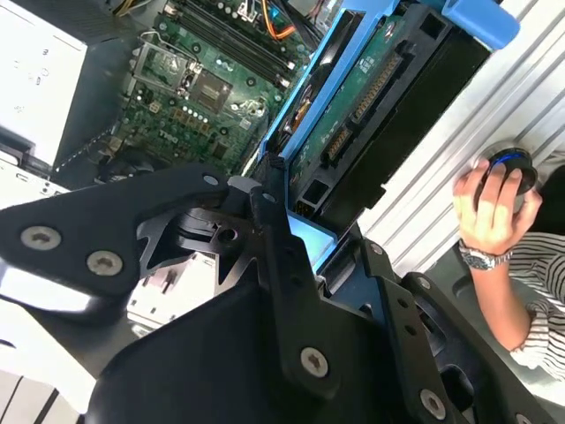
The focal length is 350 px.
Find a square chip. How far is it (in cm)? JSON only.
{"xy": [210, 92], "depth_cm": 43.9}
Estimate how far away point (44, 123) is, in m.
0.32
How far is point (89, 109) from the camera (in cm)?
36.2
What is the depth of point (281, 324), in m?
0.07
